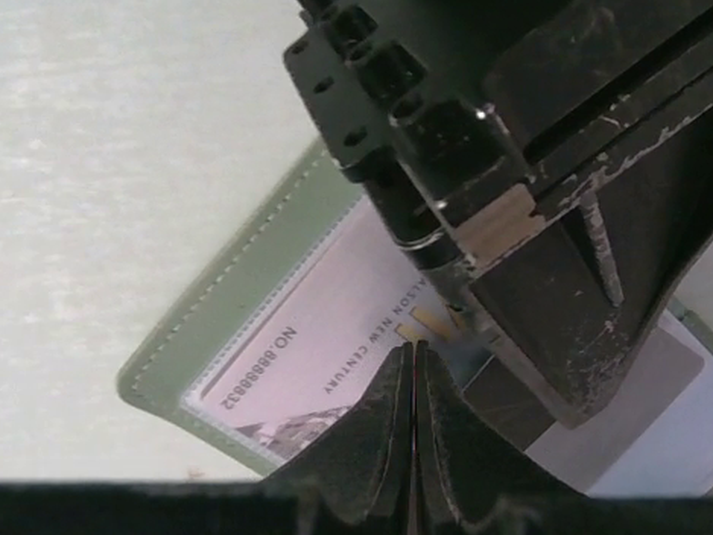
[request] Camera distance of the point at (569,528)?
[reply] About 3.1 centimetres.
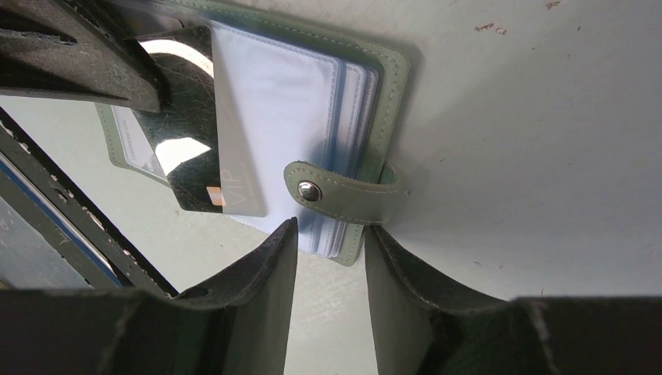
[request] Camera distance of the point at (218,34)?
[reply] About 12.0 centimetres.
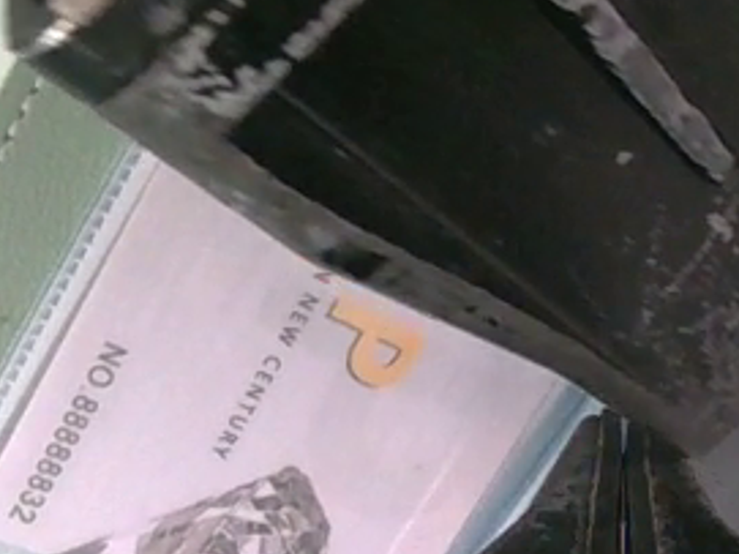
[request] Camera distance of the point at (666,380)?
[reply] About 11.2 centimetres.
